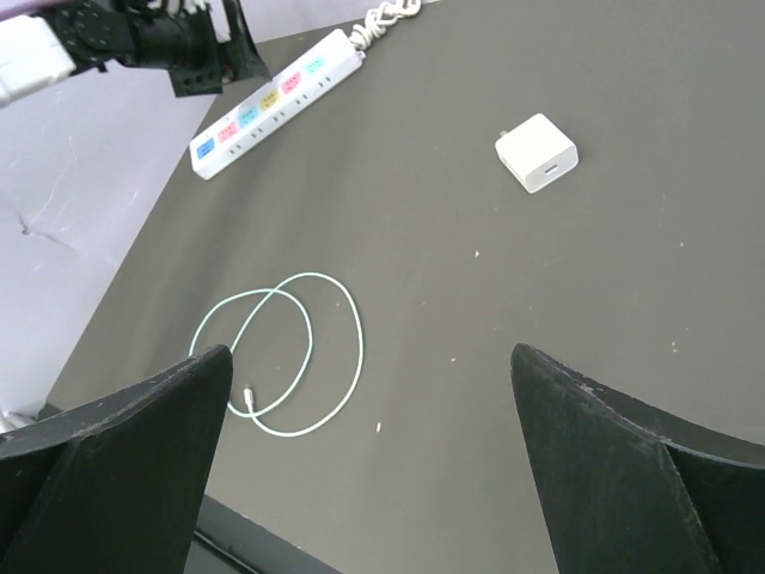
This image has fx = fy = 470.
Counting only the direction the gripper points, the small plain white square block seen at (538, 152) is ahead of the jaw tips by twenty-nine centimetres.
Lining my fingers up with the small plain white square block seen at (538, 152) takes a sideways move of fifteen centimetres to the right.
